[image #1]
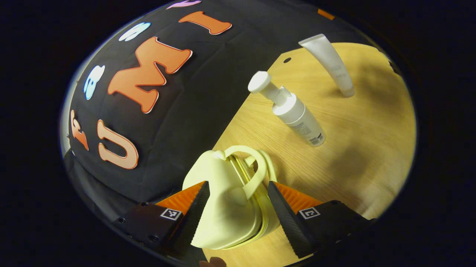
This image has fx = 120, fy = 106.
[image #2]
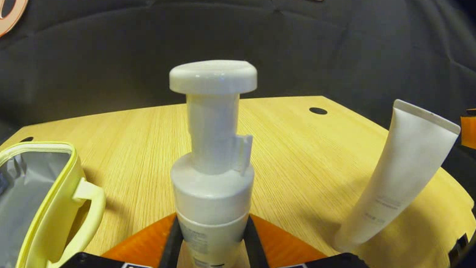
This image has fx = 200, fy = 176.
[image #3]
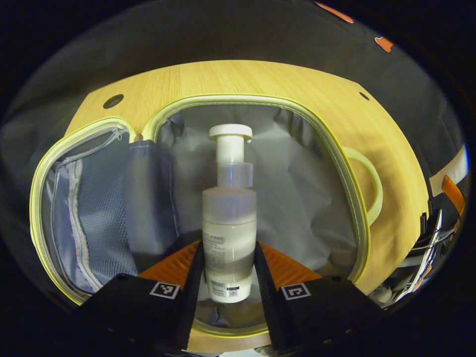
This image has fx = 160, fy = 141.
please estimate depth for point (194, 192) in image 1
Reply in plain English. Measured from the camera, point (194, 192) in image 1 is 4.3 inches away.
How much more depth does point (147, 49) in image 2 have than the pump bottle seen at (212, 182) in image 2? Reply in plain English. The distance from the camera to point (147, 49) in image 2 minus the distance to the pump bottle seen at (212, 182) in image 2 comes out to 12.0 inches.
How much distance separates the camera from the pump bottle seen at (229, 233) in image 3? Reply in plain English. The depth at the pump bottle seen at (229, 233) in image 3 is 4.4 inches.
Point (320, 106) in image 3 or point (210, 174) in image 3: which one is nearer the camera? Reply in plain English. Of point (320, 106) in image 3 and point (210, 174) in image 3, the lower depth value goes to point (210, 174) in image 3.
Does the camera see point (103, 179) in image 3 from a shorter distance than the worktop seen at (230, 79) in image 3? Yes
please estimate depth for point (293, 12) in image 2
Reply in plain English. In camera coordinates, point (293, 12) in image 2 has a depth of 18.1 inches.
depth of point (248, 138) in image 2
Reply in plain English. In camera coordinates, point (248, 138) in image 2 has a depth of 3.8 inches.
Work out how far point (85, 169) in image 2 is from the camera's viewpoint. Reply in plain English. The camera sees point (85, 169) in image 2 at a depth of 10.4 inches.
